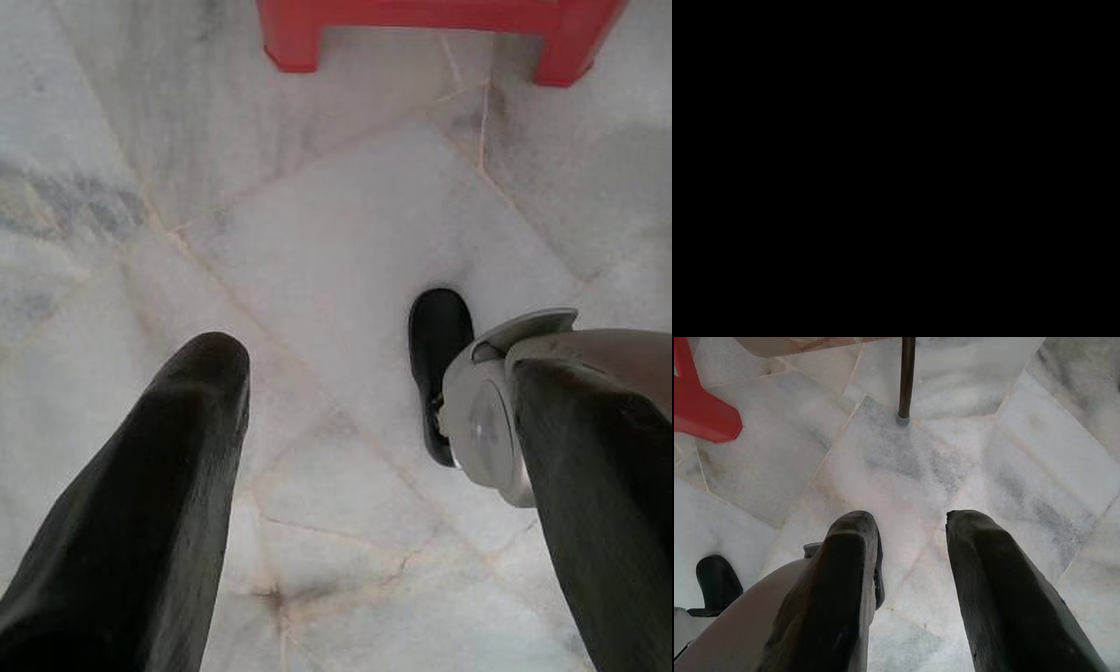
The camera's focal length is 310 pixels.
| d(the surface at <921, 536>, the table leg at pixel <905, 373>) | 32.9 cm |
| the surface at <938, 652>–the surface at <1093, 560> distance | 39.3 cm |
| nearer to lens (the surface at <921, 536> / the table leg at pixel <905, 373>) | the table leg at pixel <905, 373> |
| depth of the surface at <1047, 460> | 65.8 cm |
